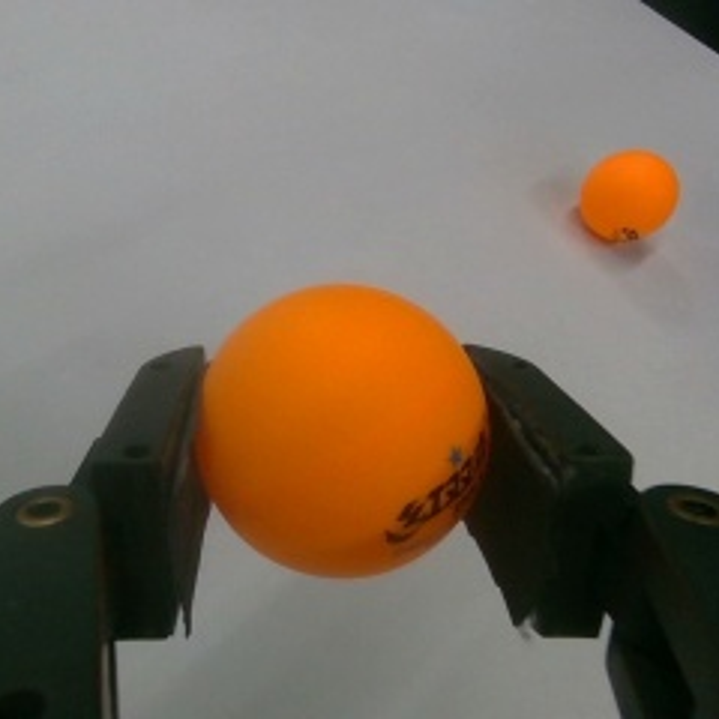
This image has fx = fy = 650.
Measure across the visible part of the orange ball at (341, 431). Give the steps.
Physical span ≈ 3.3 cm
Edge pixels: (341, 286), (341, 576)
Span in pixels = 576 − 286 = 290 px
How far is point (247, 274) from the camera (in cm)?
24.3
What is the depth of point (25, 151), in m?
0.252
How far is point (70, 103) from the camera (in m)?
0.273
